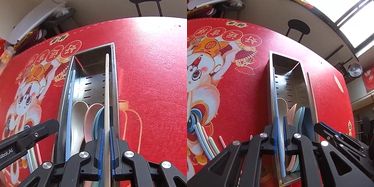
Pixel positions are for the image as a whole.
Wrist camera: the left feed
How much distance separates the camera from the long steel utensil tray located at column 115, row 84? ~6.5 in
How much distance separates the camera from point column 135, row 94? ~7.4 in
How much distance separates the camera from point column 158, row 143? ~5.3 in
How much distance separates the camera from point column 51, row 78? ~12.1 in
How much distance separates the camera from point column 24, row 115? ~11.3 in
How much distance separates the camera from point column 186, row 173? ~3.7 in
